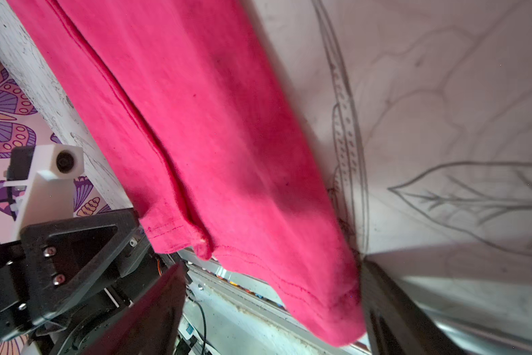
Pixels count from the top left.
hand lateral shift for the crimson cloth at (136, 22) ... Left 5.5 cm
Tool tip up/down in camera frame to the crimson cloth ... Up
the crimson cloth offset from the jaw tips along pointing direction ... 3.8 cm
